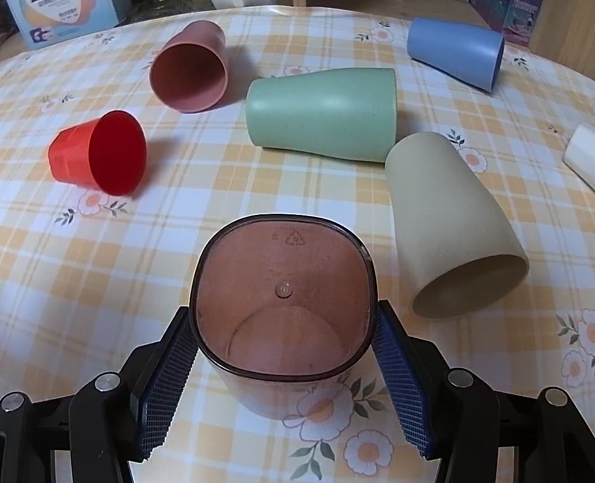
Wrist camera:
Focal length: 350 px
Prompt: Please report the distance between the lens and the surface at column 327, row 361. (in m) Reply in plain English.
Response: The depth of the surface at column 327, row 361 is 0.094 m.

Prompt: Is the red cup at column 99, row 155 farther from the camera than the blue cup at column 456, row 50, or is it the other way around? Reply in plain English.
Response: In terms of distance to the camera, between the red cup at column 99, row 155 and the blue cup at column 456, row 50 the larger belongs to the blue cup.

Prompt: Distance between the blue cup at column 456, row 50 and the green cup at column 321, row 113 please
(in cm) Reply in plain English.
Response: The distance from the blue cup at column 456, row 50 to the green cup at column 321, row 113 is 20.6 cm.

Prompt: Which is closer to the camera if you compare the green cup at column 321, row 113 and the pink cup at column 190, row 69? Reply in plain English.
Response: In the comparison between the green cup at column 321, row 113 and the pink cup at column 190, row 69, the closer to the camera is the green cup.

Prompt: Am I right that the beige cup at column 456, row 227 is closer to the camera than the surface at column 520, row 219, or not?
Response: Yes

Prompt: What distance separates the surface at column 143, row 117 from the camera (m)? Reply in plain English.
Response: From where the picture was taken, the surface at column 143, row 117 is about 0.302 m away.

